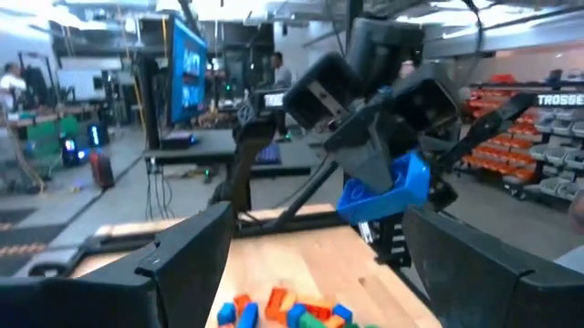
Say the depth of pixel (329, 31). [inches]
202.2 in.

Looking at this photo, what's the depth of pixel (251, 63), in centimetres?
485.8 cm.

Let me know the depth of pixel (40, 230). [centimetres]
261.7 cm.

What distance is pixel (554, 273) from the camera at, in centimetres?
5.9 cm.

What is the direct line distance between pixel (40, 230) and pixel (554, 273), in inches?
137.7 in.

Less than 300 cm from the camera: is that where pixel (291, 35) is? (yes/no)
No.

